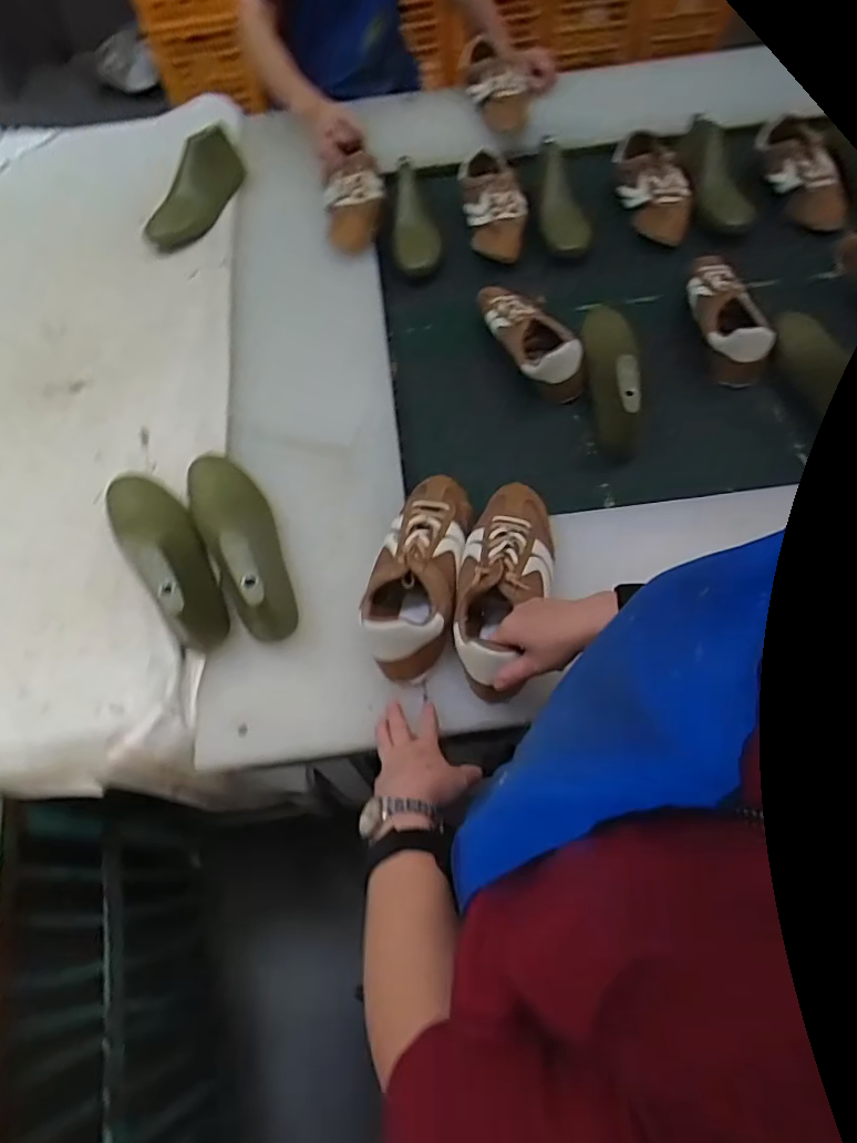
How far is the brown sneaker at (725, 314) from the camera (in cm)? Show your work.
Edge pixels: (706, 256), (753, 382)
Physical span parallel to the image plane ≈ 20.3 cm
Span in pixels = √((753 - 706)² + (382 - 256)²) = 134 px
Focal length ≈ 620 px
Depth = focal length × physical span / span in pixels = 620 × 20.3 / 134 = 93.9 cm
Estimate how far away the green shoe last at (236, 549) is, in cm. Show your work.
Edge pixels: (206, 454), (286, 639)
Physical span parallel to the image plane ≈ 23.1 cm
Span in pixels = √((286 - 206)² + (639 - 454)²) = 202 px
Depth = focal length × physical span / span in pixels = 620 × 23.1 / 202 = 70.9 cm
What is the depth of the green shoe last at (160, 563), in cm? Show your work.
Edge pixels: (125, 474), (213, 649)
Physical span parallel to the image plane ≈ 22.3 cm
Span in pixels = √((213 - 125)² + (649 - 474)²) = 196 px
Depth = focal length × physical span / span in pixels = 620 × 22.3 / 196 = 70.5 cm
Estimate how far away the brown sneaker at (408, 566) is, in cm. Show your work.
Edge pixels: (437, 475), (396, 682)
Physical span parallel to the image plane ≈ 23.2 cm
Span in pixels = √((437 - 396)² + (682 - 475)²) = 211 px
Depth = focal length × physical span / span in pixels = 620 × 23.2 / 211 = 68.2 cm
